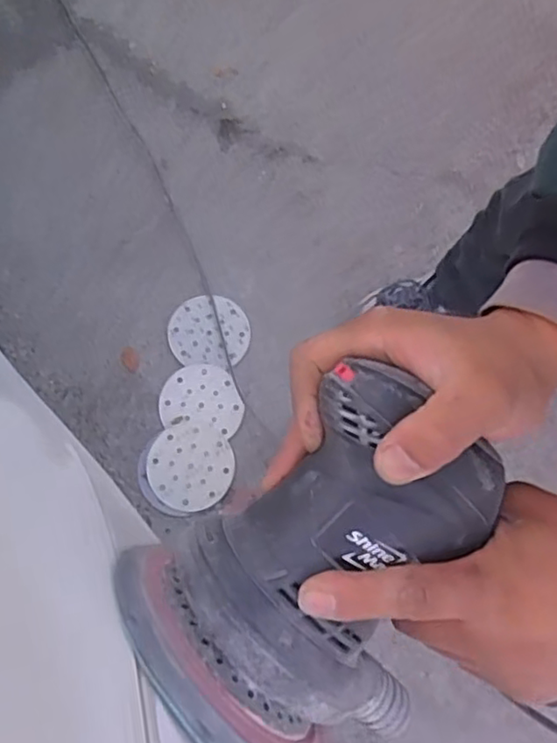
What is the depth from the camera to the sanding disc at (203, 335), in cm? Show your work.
Edge pixels: (166, 332), (251, 332)
Physical size parallel to the image plane ≈ 15.4 cm
Size in the image = 251 − 166 = 85 px
Focal length ≈ 620 px
Depth = focal length × physical size ÷ size in the image = 620 × 15.4 ÷ 85 = 112.3 cm
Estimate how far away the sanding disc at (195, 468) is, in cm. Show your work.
Edge pixels: (189, 421), (189, 514)
Physical size parallel to the image plane ≈ 15.6 cm
Size in the image = 514 − 421 = 93 px
Depth = focal length × physical size ÷ size in the image = 620 × 15.6 ÷ 93 = 104.0 cm
